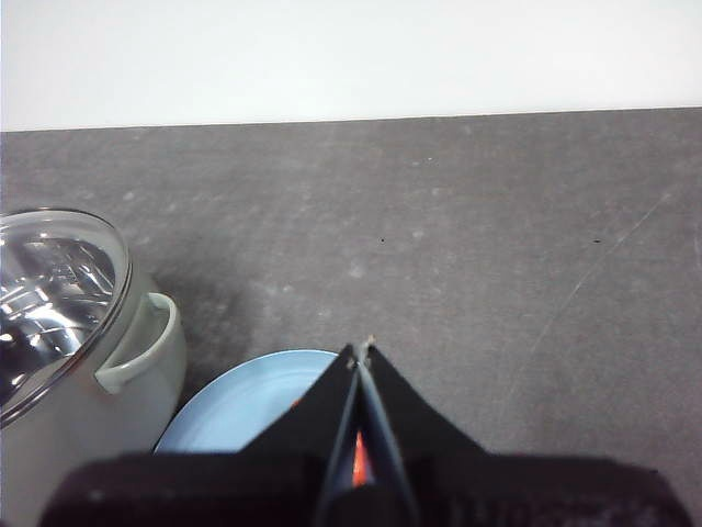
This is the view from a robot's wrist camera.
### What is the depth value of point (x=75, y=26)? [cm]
Roughly 75.5cm

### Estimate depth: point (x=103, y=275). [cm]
Roughly 42.2cm

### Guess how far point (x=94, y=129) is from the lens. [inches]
Roughly 34.2in

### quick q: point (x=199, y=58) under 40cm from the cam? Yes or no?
No

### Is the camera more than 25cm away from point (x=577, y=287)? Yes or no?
Yes

